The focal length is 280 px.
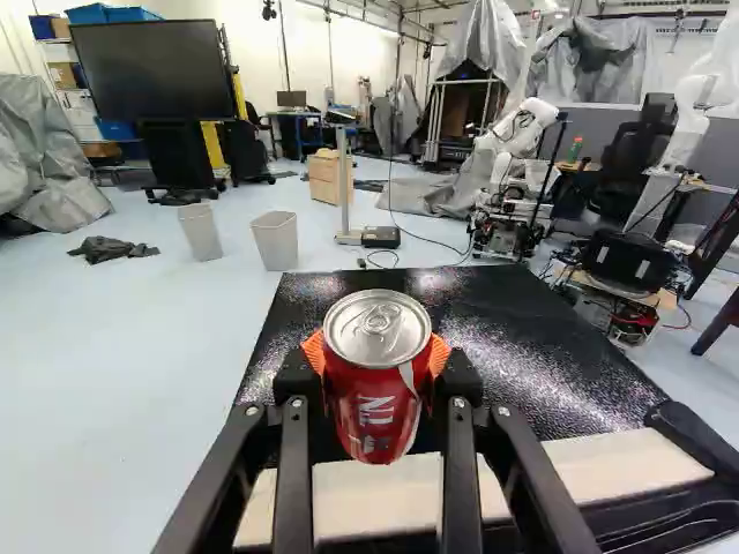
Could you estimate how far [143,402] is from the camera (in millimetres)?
1147

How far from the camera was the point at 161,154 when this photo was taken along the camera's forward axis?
3.345 meters

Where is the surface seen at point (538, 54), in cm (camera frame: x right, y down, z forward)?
(157.1, -231.5, 265.6)

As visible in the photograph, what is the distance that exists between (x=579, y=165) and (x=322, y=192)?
8.981 ft

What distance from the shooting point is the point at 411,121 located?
23.803 ft

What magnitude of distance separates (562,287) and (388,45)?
852.6 centimetres

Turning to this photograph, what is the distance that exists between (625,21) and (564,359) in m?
4.274

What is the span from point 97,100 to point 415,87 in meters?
6.801

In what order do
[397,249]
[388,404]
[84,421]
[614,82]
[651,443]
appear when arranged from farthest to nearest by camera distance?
[614,82] → [397,249] → [84,421] → [651,443] → [388,404]

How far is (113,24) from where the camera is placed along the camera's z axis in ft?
8.316

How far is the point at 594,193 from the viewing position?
2.198 metres

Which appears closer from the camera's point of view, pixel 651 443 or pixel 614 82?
pixel 651 443

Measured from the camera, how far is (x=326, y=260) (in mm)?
2283

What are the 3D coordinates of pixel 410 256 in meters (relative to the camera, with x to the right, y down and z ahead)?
(0.265, -0.278, 2.354)

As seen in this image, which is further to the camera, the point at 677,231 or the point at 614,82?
the point at 614,82

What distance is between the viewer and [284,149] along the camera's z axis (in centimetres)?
652.6

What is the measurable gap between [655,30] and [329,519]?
4.633 m

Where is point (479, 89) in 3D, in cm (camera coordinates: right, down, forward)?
(154.3, -307.4, 419.4)

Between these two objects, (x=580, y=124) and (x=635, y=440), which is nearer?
(x=635, y=440)

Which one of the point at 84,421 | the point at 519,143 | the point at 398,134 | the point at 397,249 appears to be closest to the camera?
the point at 84,421

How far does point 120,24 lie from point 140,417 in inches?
148.28

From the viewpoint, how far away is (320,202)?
3661 mm

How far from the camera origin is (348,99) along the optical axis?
23.632 ft
